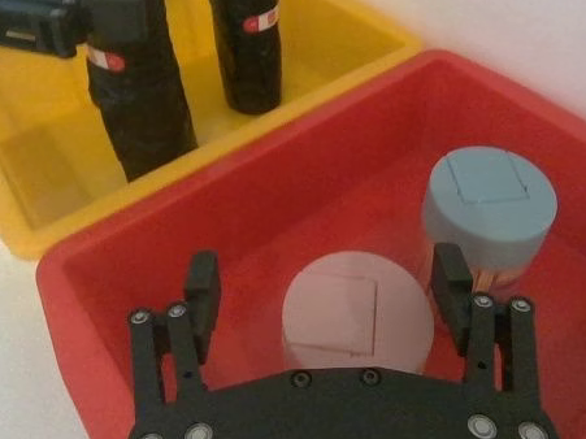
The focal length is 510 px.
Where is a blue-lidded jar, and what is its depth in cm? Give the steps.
Location: (490, 204)
Endpoints: (429, 179), (545, 237)
Size in the image = sqrt((545 - 429)^2 + (237 - 179)^2) = 130 px
Actual size ≈ 4.6 cm
Depth = focal length * actual size / size in the image = 510 * 4.6 / 130 = 18.0 cm
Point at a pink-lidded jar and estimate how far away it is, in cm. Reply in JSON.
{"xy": [355, 314], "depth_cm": 15.9}
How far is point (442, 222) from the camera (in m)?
0.190
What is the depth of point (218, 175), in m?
0.223
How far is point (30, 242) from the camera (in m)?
0.198
